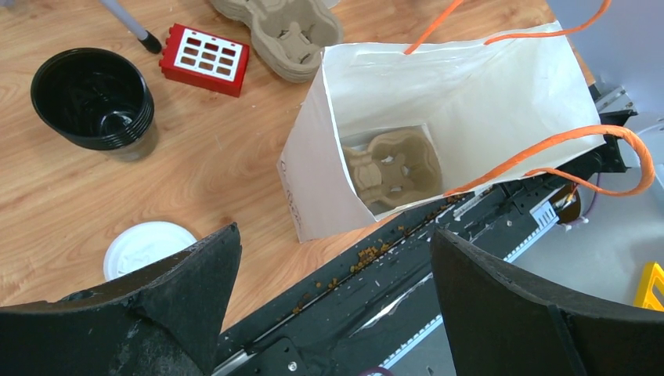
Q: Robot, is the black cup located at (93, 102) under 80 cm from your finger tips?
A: Yes
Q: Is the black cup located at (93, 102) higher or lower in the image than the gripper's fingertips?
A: Higher
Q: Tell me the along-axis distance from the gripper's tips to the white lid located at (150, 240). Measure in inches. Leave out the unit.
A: 4
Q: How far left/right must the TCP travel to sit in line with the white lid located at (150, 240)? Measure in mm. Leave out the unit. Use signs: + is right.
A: -209
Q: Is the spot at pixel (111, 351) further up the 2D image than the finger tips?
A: No
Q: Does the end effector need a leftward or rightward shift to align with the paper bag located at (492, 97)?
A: right
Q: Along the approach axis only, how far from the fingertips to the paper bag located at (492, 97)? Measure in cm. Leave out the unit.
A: 22
